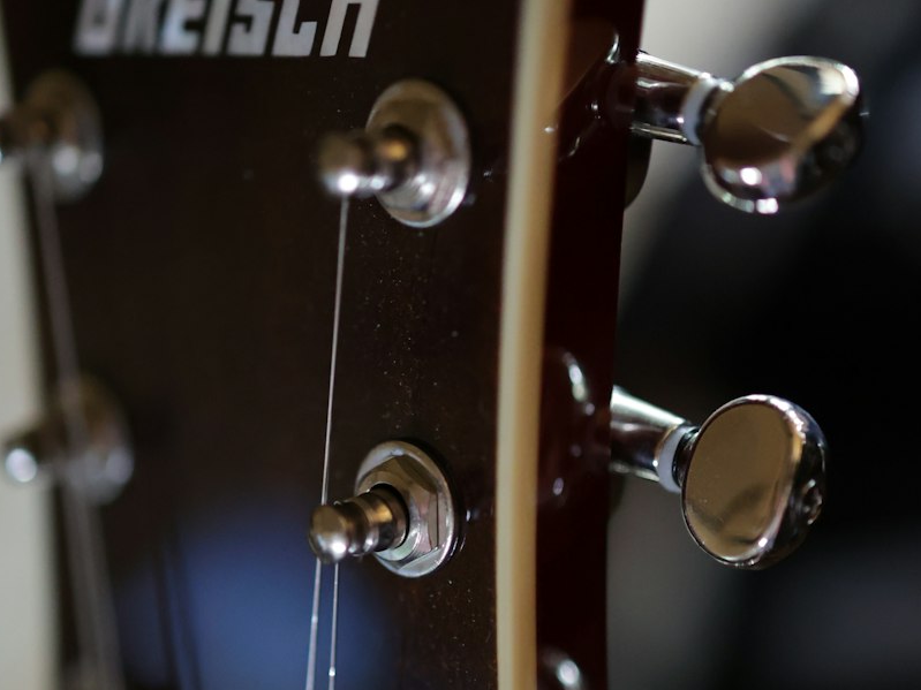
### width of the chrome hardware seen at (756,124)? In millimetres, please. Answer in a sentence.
To fit around the chrome hardware seen at (756,124), the fingers should spread 19 millimetres.

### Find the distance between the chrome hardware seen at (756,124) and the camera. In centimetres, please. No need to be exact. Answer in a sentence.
The range from the camera to the chrome hardware seen at (756,124) is 27 centimetres.

